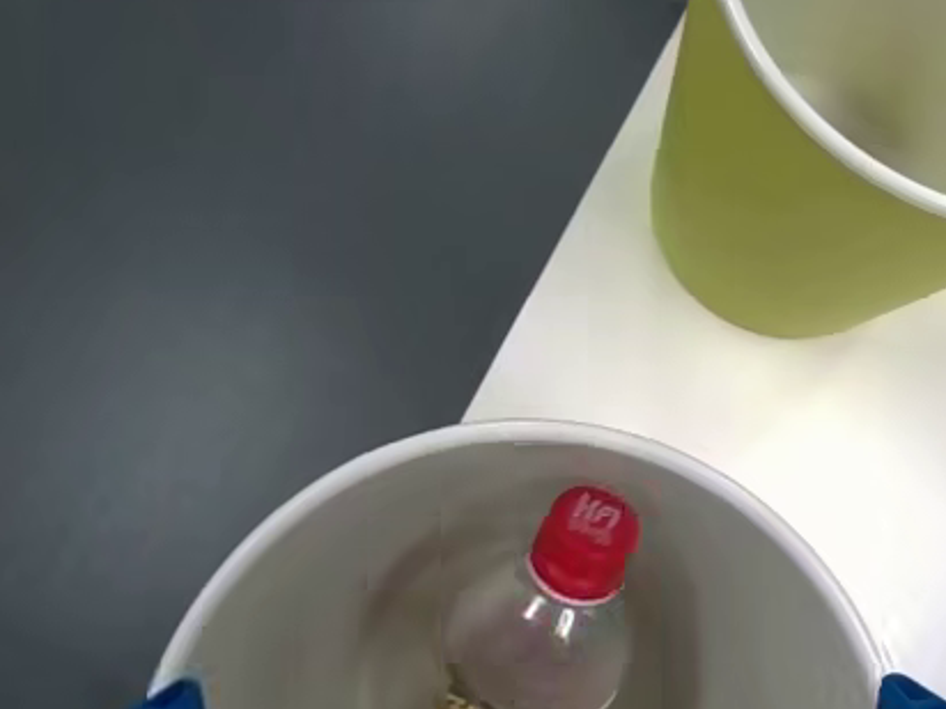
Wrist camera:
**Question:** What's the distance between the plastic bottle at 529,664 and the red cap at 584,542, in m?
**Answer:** approx. 0.054 metres

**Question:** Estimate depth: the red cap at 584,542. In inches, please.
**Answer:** approx. 11.8 inches

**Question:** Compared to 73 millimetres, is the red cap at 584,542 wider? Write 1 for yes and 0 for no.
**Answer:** 0

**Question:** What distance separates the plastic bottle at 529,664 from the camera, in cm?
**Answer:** approx. 32.1 centimetres

